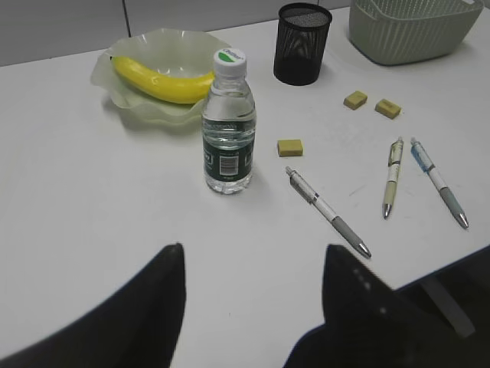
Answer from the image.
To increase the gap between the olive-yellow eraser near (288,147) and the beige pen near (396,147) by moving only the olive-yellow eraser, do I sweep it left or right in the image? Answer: Left.
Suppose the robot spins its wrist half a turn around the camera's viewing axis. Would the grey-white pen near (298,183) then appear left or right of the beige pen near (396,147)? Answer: Right.
